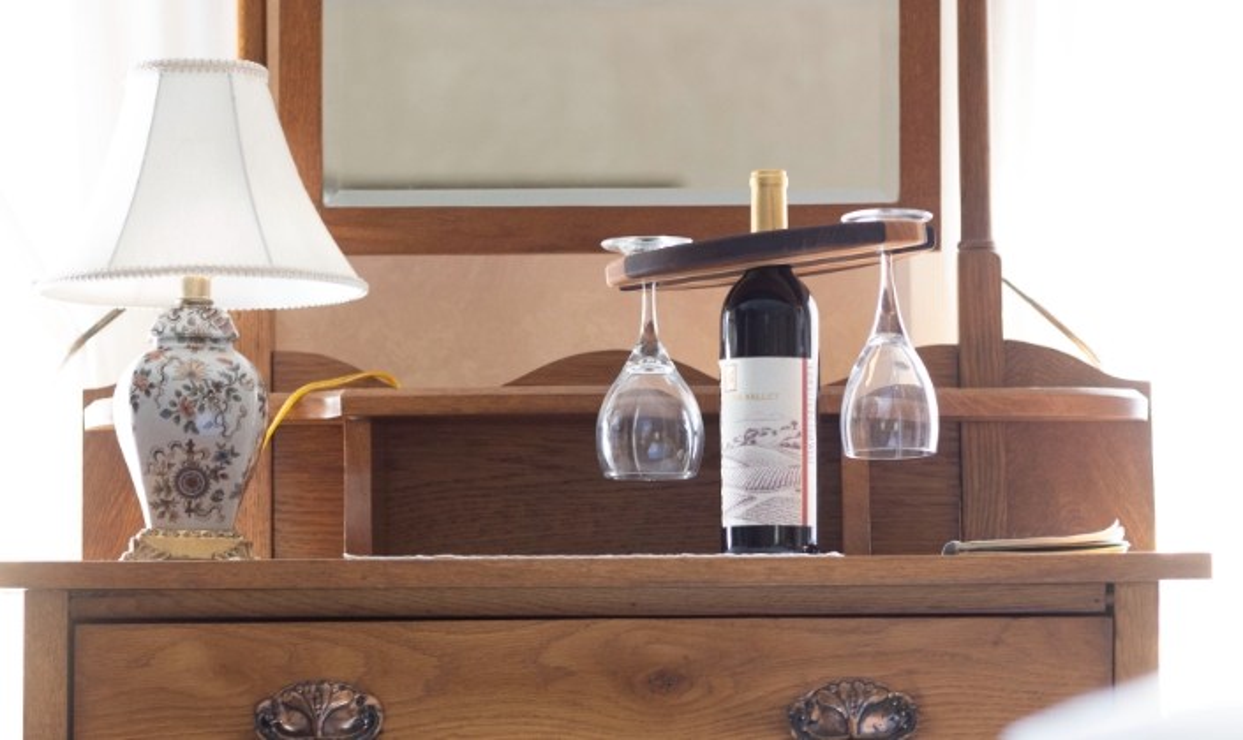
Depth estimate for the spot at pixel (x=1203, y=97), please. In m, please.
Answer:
2.61
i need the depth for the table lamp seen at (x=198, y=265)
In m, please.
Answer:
2.09
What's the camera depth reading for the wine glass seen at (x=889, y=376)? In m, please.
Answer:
2.05
